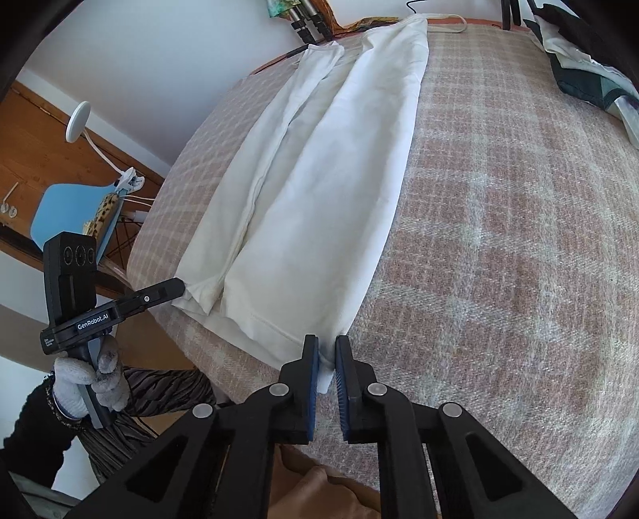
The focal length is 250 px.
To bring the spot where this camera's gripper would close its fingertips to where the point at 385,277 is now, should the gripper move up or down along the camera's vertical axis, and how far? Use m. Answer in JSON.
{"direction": "up", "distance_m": 0.036}

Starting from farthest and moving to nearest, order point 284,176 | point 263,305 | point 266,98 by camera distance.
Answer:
point 266,98 > point 284,176 > point 263,305

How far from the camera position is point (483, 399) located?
8.4 cm

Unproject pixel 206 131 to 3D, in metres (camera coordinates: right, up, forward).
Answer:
(-0.245, 0.309, 0.410)

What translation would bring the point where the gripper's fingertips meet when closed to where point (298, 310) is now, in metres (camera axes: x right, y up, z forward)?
(-0.015, 0.018, 0.007)

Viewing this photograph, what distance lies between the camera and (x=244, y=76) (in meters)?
0.539

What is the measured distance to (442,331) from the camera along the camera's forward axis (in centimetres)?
10.5

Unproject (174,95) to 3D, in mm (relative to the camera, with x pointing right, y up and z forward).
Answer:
(-606, 744, 657)

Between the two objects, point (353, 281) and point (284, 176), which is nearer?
point (353, 281)

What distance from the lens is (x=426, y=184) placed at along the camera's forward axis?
5.20 inches

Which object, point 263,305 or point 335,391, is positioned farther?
point 263,305

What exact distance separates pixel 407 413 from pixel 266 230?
5.44 inches

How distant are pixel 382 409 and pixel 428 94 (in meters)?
0.230

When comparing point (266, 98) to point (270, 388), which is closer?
point (270, 388)

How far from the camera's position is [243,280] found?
15.5 cm

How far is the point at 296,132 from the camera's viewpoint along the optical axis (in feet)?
0.661

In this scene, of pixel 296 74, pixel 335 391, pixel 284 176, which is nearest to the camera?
pixel 335 391

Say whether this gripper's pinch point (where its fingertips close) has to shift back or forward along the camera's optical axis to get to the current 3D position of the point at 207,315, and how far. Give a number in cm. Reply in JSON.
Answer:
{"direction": "forward", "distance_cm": 5.3}

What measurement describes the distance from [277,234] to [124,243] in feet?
3.299

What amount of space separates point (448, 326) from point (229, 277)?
0.137 metres

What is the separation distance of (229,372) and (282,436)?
0.367ft

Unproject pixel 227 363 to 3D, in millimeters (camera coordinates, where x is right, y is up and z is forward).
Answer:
(-70, -63, 162)

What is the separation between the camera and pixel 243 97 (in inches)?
14.92

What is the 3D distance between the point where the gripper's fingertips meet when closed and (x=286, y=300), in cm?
3.4

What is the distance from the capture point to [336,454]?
4.22 inches

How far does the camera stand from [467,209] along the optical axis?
115 millimetres

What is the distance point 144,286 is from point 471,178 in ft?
1.330
